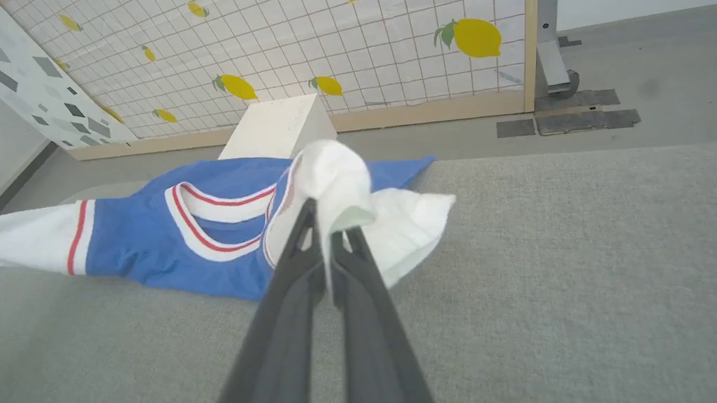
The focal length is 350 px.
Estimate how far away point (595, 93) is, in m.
0.694
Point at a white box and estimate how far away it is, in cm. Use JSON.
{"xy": [279, 127], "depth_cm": 83.2}
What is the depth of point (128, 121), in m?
1.204
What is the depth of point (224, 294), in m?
0.274
